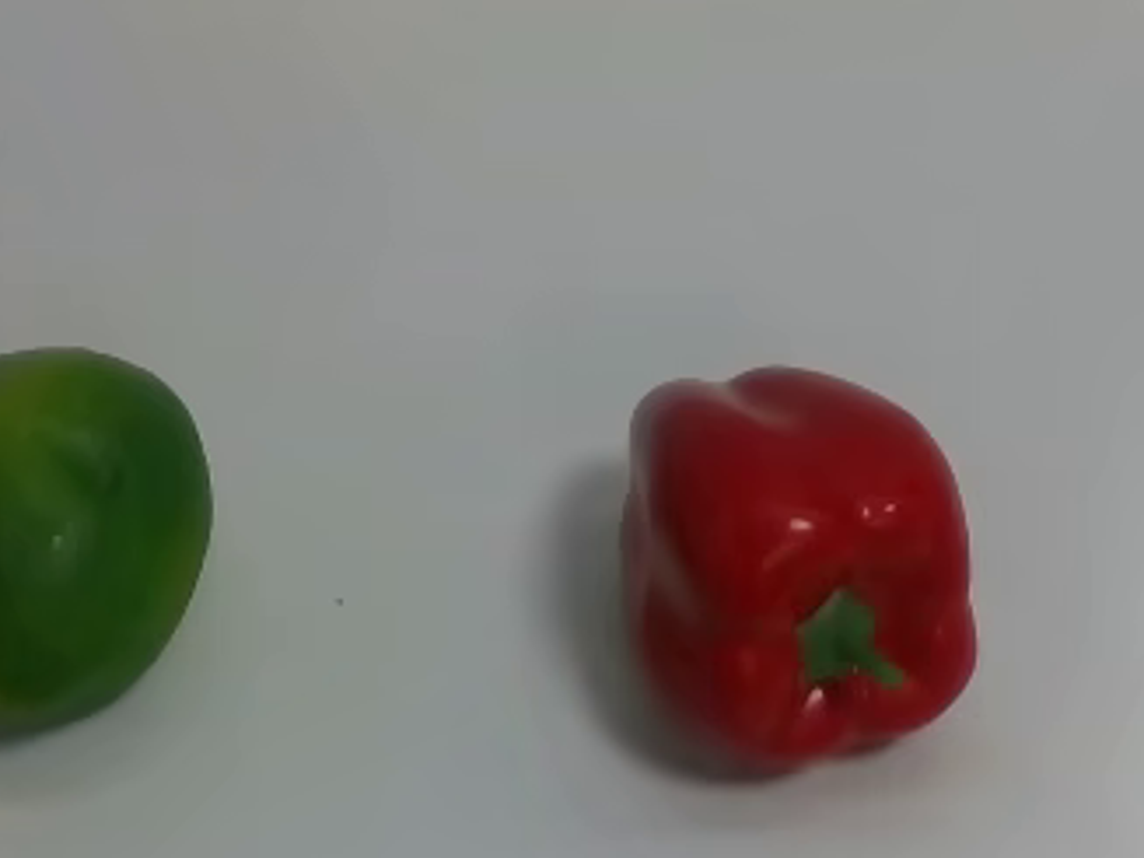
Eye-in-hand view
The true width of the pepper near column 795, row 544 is 7.3cm.
